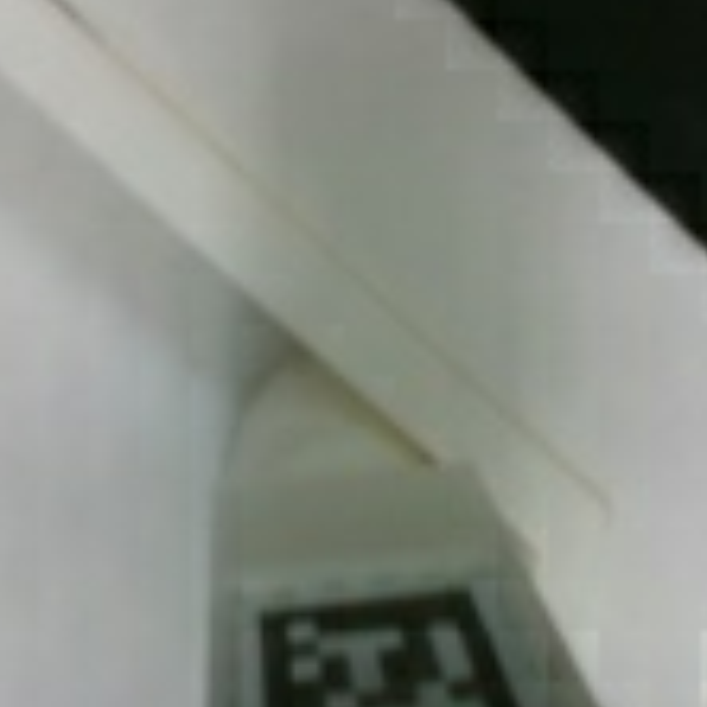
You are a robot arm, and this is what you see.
Judging from the image, how far is the surface at (576, 480) from the surface at (73, 226)? Give it in millimeters. 71
Check whether the surface at (347, 149) lies at a greater depth than the surface at (73, 226). no
So how far away from us is the surface at (277, 22) in this picture? Give it in millimeters. 113
From the camera's point of view, is the surface at (175, 582) or the surface at (589, 238) farther away? surface at (175, 582)
From the camera's point of view, which is nearer: the surface at (576, 480) or the surface at (156, 398)? surface at (576, 480)
Quick check: how far is the surface at (589, 238) from the surface at (175, 582)? Give it in millimeters. 67
